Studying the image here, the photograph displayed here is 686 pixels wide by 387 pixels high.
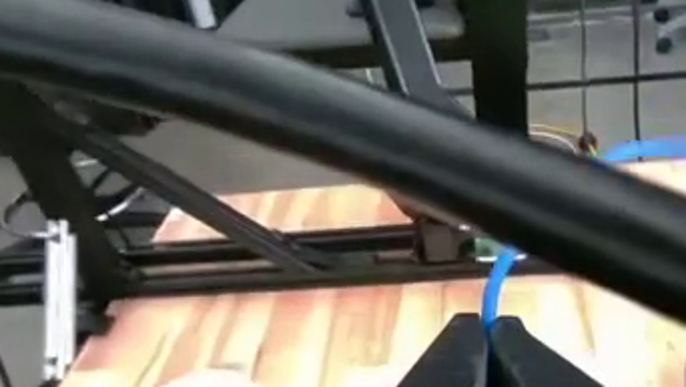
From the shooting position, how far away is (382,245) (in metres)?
0.680

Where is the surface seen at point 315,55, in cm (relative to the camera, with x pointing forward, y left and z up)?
(87.5, 3.2, 18.1)

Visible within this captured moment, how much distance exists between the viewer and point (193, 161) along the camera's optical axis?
8.539 feet

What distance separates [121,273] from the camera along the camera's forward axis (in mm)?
706

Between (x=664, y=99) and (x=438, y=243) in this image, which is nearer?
(x=438, y=243)

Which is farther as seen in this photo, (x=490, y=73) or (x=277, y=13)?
(x=277, y=13)

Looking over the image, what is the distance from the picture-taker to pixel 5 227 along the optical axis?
2481mm

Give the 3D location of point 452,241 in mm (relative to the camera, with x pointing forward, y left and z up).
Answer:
(618, -107, -47)

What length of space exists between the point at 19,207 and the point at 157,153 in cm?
53.3

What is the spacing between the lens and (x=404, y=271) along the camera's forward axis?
64.1 cm

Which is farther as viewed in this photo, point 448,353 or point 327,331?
point 327,331

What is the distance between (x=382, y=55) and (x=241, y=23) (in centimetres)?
45.7

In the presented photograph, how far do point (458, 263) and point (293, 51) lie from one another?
40.0 centimetres

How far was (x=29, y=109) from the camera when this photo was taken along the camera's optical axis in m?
0.596

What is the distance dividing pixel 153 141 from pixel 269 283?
7.364 feet

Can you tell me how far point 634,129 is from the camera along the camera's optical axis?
88.81 inches

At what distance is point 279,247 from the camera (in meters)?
0.649
